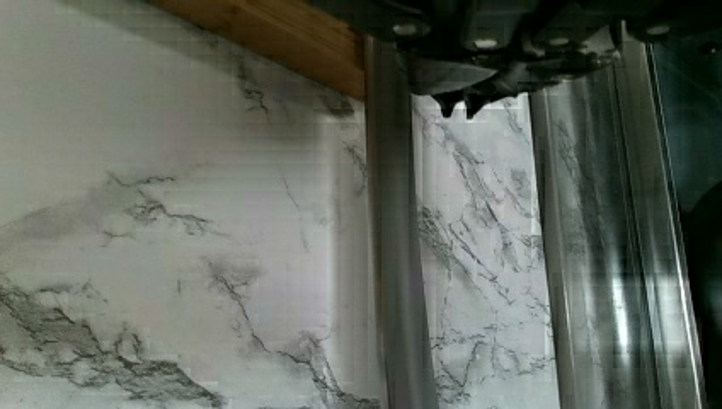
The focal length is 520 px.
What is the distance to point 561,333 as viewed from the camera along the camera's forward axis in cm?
28.5

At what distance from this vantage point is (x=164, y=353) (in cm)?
15.5

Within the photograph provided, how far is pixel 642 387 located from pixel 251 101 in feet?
0.830

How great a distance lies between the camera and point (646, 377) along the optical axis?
28.4 cm

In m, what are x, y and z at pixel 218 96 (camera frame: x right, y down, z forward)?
(-0.052, -0.036, 0.183)

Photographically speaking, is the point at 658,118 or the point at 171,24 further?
the point at 658,118

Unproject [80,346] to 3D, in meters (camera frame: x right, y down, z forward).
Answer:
(-0.077, 0.040, 0.142)

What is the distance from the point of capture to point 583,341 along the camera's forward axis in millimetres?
290

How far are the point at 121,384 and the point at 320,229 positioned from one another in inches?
3.28

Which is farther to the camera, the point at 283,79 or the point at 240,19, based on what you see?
the point at 283,79

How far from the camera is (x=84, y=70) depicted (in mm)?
156

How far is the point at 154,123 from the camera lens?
166 millimetres

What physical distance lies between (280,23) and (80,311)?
11.0cm

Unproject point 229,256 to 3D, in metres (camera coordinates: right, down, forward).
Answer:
(-0.046, 0.019, 0.173)

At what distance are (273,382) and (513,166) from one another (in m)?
0.179

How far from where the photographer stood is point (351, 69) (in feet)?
0.665

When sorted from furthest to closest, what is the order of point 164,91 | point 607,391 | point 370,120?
point 607,391
point 370,120
point 164,91

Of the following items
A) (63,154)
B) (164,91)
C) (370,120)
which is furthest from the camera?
(370,120)

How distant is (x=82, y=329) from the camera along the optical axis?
143 mm

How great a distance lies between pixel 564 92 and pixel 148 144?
24.6cm

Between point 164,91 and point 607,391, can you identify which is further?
point 607,391

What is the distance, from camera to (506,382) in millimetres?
251

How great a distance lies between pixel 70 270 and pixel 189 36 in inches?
3.37
